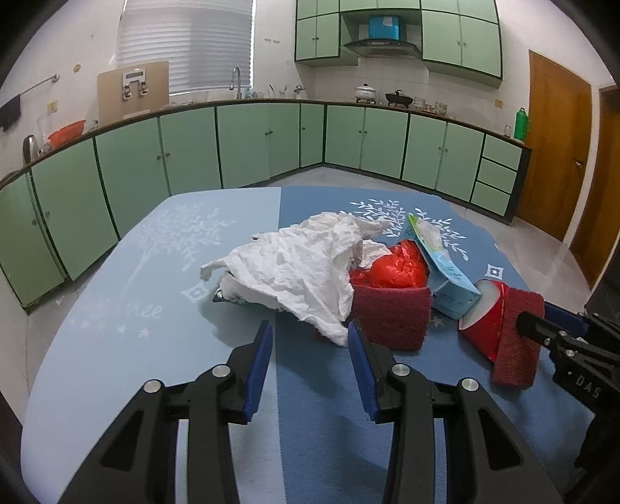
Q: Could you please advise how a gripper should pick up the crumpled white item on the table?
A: Pinch a raised fold gently and lift slowly
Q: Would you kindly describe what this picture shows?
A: A robot gripper reaches over a blue-covered table holding a crumpled white cloth or tissue, red items and a small carton, with green kitchen cabinets behind.
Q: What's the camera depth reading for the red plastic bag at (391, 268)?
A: 18.0 centimeters.
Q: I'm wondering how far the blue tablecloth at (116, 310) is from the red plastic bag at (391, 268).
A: 26.3 centimeters.
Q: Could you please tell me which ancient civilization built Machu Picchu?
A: The Inca
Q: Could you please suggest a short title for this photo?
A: Cluttered Table in a Green Kitchen
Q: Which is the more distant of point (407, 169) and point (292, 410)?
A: Point (407, 169).
